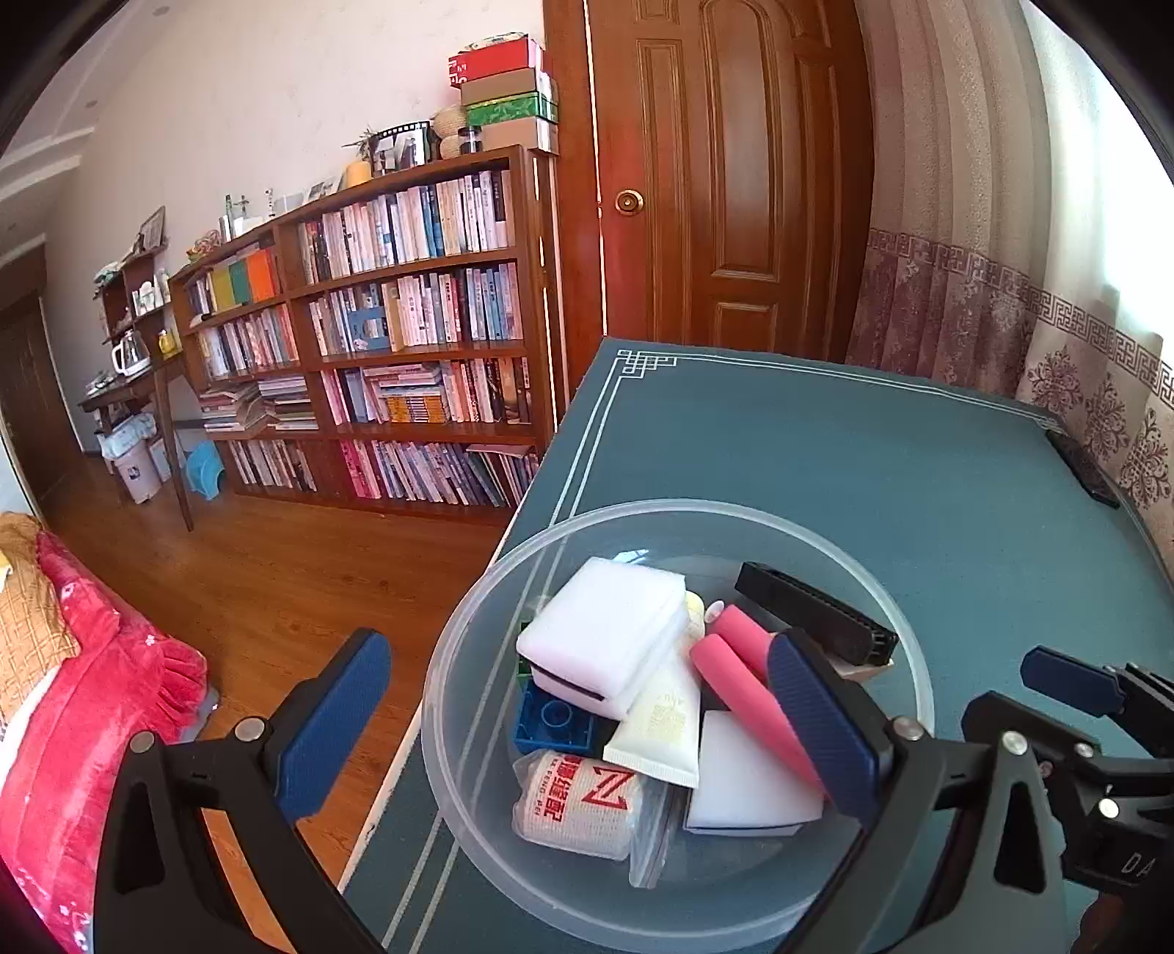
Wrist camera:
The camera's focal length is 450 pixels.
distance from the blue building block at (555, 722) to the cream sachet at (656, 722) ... 45 millimetres
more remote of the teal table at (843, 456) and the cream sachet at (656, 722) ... the teal table
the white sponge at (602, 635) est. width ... 68 millimetres
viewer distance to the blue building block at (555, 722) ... 172 millimetres
